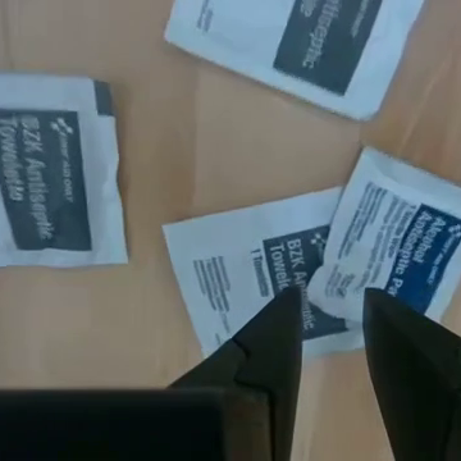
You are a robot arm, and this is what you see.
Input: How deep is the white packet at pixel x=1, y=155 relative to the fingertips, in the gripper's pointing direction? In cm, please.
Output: 0.5 cm
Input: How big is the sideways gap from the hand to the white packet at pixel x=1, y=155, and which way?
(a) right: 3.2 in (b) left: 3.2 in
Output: b
